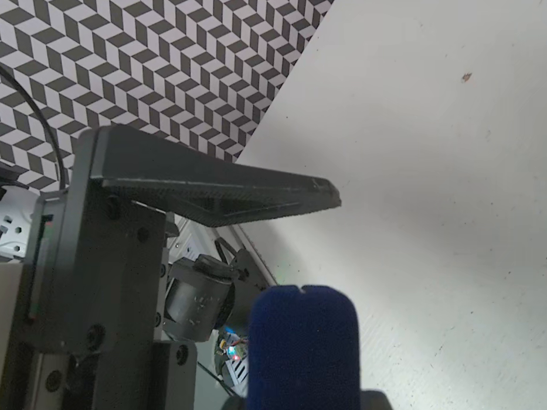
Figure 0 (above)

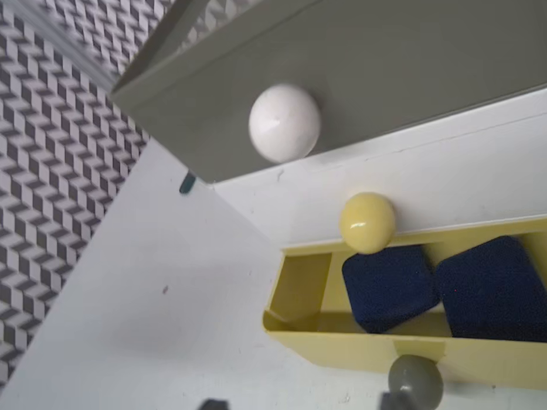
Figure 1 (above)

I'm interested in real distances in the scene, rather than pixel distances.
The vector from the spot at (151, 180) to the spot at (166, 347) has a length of 328mm.
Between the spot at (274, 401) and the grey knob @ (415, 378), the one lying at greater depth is the spot at (274, 401).
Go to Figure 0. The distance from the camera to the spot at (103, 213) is 127mm.
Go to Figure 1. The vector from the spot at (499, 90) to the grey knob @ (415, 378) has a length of 141mm.
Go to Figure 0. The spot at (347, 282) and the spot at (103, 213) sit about 349mm from each other.
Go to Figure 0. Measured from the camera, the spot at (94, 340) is 126mm away.
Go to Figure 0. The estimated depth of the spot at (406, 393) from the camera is 358mm.
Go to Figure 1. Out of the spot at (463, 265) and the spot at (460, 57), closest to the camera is the spot at (460, 57).
